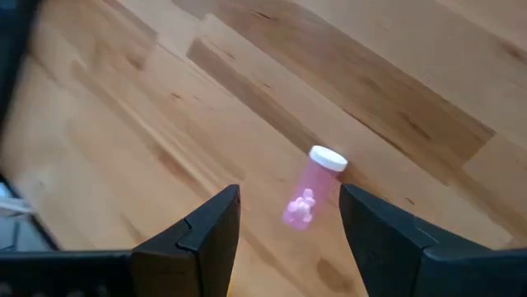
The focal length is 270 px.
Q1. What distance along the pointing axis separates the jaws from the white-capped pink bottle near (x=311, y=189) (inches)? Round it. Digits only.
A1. 4

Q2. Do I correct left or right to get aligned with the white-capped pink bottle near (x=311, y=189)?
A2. right

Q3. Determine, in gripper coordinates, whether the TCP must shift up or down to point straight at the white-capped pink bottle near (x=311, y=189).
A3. down

